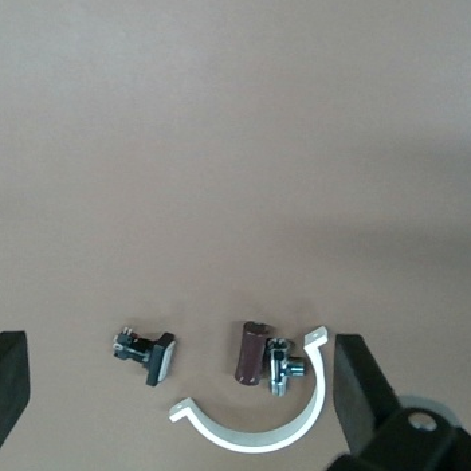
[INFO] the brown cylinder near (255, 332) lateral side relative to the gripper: right
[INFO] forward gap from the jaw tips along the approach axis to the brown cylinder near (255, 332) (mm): 374
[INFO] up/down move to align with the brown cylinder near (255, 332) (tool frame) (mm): down by 146
